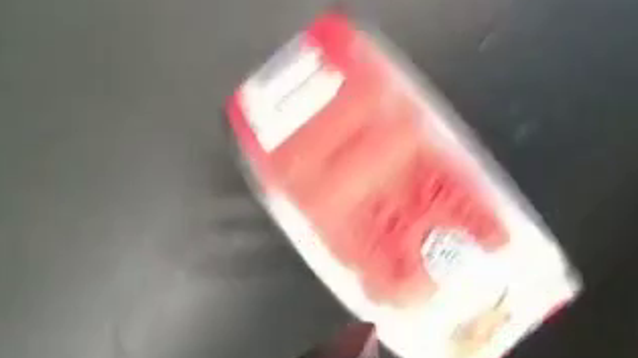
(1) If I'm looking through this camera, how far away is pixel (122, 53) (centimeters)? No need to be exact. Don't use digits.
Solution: twenty centimetres
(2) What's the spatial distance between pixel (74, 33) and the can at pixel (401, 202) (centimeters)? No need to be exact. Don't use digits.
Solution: twelve centimetres
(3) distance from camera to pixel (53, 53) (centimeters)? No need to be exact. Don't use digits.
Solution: twenty centimetres
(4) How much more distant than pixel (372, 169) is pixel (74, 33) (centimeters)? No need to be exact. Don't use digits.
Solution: eight centimetres
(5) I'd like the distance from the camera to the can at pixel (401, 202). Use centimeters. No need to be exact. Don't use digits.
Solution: eleven centimetres
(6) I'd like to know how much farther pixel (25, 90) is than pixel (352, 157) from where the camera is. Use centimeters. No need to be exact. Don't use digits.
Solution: eight centimetres
